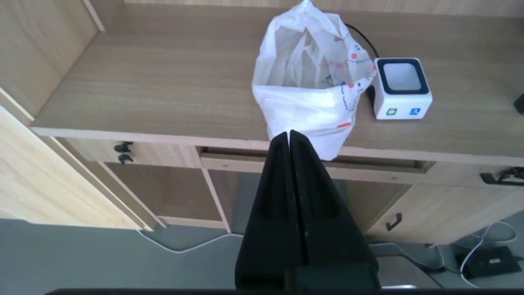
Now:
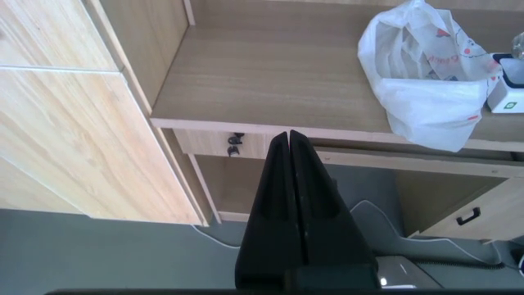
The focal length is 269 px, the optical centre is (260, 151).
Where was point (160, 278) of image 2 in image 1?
[100, 283]
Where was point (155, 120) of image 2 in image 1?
[37, 128]
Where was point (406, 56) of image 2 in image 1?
[307, 61]
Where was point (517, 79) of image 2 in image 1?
[397, 84]
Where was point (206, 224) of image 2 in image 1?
[150, 229]
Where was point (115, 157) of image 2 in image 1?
[19, 165]
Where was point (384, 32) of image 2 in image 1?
[289, 36]
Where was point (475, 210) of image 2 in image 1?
[397, 215]
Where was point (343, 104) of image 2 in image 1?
[228, 111]
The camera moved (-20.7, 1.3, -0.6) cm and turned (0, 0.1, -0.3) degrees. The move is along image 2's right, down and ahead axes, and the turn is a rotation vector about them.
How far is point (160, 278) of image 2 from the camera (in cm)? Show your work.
In image 1: (100, 283)
Lens distortion: small
With the camera's turn undone = (100, 283) rotated by (0, -0.1, 0.3) degrees = (99, 282)
Parallax in x = 99 - 160 = -61 px
Pixels from centre = 99 - 260 = -161 px
Depth = (focal length · move right - pixels from centre · move ahead) / parallax = (269 · (-20.7) - (-161) · (-0.6)) / (-61) = (-5568.3 - 96.6) / (-61) = -5664.9 / (-61) = 92.9 cm
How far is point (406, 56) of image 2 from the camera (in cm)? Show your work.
In image 1: (307, 61)
Lens distortion: small
With the camera's turn undone = (307, 61) rotated by (0, -0.1, 0.3) degrees = (307, 61)
Parallax in x = 307 - 406 = -99 px
Pixels from centre = 307 - 260 = 47 px
Depth = (focal length · move right - pixels from centre · move ahead) / parallax = (269 · (-20.7) - 47 · (-0.6)) / (-99) = (-5568.3 - (-28.2)) / (-99) = -5540.1 / (-99) = 56.0 cm
